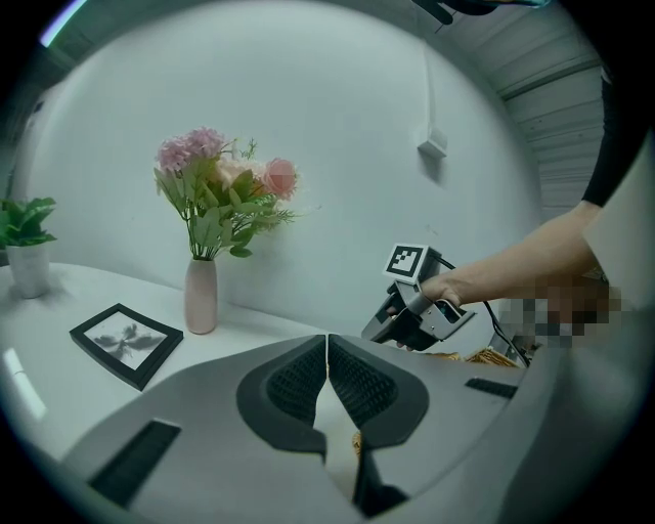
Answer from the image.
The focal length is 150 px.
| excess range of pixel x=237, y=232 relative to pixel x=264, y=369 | 17.8 cm. |
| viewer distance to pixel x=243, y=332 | 26.4 cm. |
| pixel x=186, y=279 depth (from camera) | 19.6 cm. |
